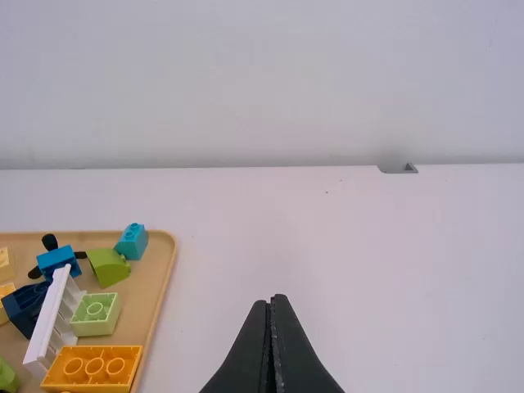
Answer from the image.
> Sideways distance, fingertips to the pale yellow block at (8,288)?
left by 0.255 meters
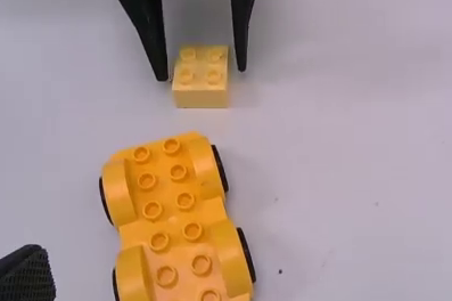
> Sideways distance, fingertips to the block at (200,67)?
left by 0.038 meters
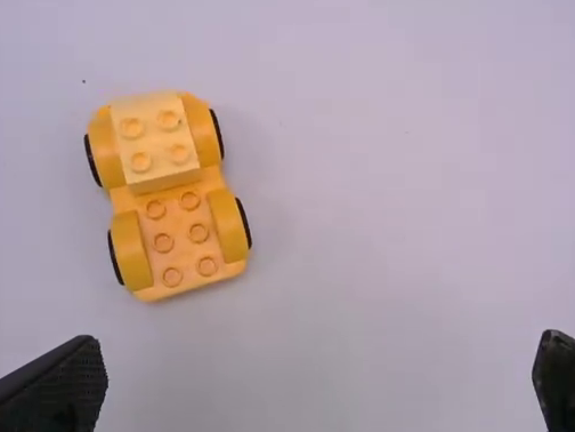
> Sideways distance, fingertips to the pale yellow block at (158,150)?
left by 0.068 meters
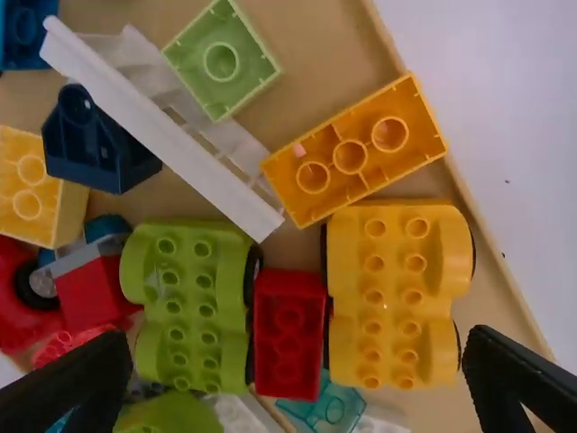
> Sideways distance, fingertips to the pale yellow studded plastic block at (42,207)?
left by 0.118 meters
